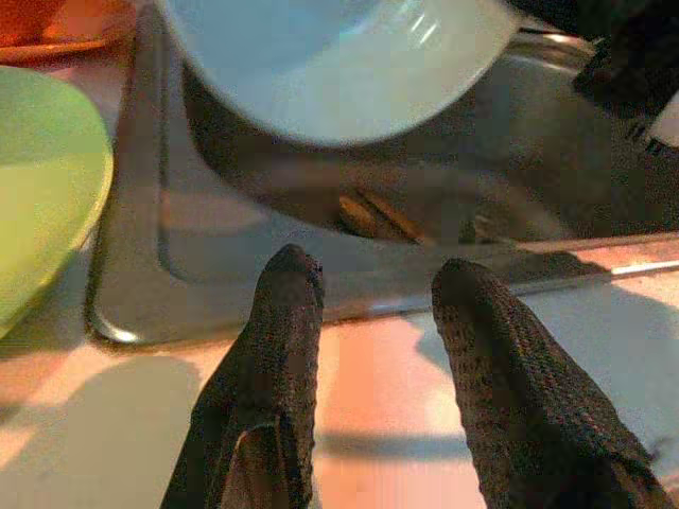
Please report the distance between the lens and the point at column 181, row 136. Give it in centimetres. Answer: Maybe 22.3 cm.
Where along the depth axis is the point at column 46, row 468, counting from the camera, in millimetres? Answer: Roughly 105 mm from the viewpoint.
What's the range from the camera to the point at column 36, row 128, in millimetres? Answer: Looks like 183 mm.
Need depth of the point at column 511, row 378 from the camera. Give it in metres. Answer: Roughly 0.066 m from the viewpoint.
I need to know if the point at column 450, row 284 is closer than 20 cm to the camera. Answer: Yes
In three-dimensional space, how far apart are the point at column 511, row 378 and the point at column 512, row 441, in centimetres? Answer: About 0.9 cm, straight-line.
